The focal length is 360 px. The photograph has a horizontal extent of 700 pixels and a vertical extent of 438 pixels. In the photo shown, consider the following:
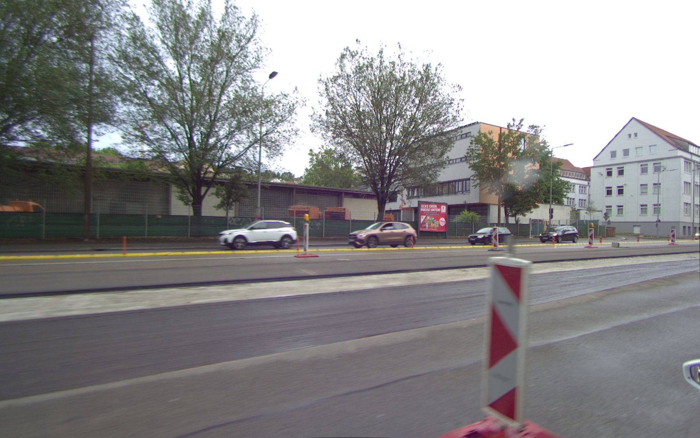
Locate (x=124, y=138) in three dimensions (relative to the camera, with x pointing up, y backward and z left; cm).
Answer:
(404, -1817, 1155)

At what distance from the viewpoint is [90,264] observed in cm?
994

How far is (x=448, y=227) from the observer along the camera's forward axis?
36410 mm

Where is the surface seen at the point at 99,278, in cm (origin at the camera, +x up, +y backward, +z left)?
(-119, -777, 548)

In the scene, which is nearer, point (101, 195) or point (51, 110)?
point (51, 110)

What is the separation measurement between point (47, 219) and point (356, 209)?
1147 inches

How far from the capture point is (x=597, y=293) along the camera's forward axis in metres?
7.86

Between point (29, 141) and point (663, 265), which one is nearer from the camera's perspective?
point (663, 265)

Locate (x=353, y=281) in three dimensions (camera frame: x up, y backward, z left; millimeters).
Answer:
(-1451, -9007, -23)

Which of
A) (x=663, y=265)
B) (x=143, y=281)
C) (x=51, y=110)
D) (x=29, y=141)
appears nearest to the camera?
(x=143, y=281)

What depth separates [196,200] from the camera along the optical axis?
24990 mm

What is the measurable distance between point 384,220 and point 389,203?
117 feet

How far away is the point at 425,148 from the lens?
32.7 m

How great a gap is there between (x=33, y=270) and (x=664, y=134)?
95.4m

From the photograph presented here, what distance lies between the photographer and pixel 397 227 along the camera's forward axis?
22063 millimetres

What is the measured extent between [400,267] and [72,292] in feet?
26.3

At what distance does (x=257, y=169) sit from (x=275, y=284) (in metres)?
16.5

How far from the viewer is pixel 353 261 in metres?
11.8

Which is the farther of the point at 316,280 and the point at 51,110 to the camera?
the point at 51,110

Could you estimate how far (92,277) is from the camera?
7833mm

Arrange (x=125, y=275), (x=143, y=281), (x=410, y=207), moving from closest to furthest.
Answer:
(x=143, y=281)
(x=125, y=275)
(x=410, y=207)

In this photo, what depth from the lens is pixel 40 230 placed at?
20.3 m

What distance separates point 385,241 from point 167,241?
13.1 meters
